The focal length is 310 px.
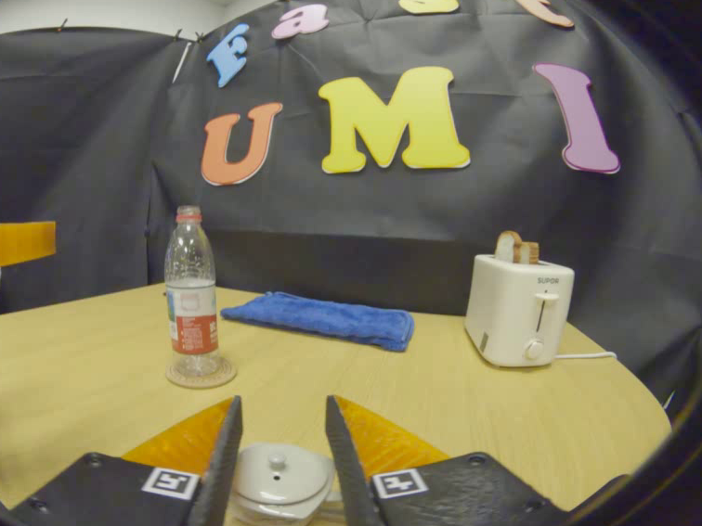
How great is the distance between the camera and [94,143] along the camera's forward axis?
0.723 m

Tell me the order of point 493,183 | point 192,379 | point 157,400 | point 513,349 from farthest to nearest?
point 493,183, point 513,349, point 192,379, point 157,400

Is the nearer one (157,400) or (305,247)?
(157,400)

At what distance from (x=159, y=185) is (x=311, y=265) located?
2.438 feet

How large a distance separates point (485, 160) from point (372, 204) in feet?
0.947

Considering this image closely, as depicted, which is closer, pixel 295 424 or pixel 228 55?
pixel 295 424

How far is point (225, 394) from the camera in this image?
0.279 metres

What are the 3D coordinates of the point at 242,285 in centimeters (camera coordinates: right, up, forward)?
(-31.6, -7.5, 81.9)

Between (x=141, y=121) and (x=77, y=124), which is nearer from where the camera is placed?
(x=77, y=124)

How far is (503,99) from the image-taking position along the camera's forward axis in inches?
19.78

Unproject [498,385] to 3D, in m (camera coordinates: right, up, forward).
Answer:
(0.207, -0.178, 0.329)

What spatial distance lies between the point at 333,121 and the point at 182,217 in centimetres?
58.0

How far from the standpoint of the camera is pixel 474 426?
245 millimetres

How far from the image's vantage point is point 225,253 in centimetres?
83.3

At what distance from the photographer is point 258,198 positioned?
79.4 centimetres

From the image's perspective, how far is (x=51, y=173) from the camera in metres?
0.588

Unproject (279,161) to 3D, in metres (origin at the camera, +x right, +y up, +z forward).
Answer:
(-0.191, 0.330, 0.777)

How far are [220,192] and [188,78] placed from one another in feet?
2.537

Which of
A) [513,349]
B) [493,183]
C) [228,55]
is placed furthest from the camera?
[228,55]

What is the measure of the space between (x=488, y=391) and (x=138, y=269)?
1.177 meters

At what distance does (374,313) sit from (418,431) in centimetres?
34.7

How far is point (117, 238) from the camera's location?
2.780ft

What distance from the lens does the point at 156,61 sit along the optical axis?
86.8 cm
